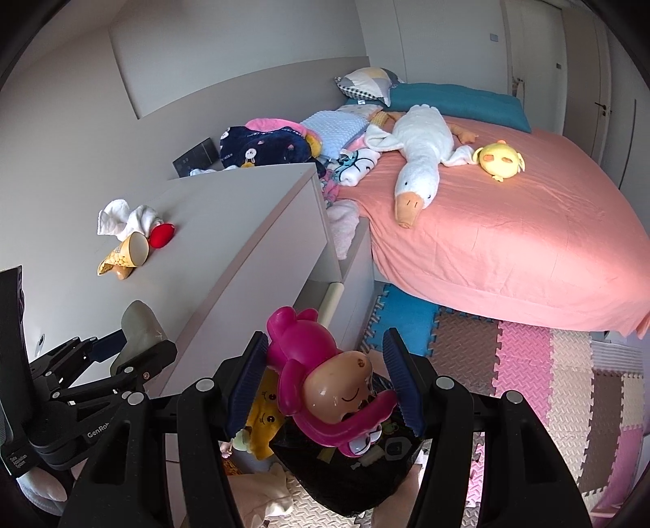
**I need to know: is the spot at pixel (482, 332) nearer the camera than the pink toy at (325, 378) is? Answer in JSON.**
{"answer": false}

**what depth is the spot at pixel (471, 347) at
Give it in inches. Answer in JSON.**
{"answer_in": 32.3}

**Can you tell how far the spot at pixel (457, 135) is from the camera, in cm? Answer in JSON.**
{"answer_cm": 100.5}

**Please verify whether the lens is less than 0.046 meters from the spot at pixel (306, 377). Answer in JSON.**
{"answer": false}

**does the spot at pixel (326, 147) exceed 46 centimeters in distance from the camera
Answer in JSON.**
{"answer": true}

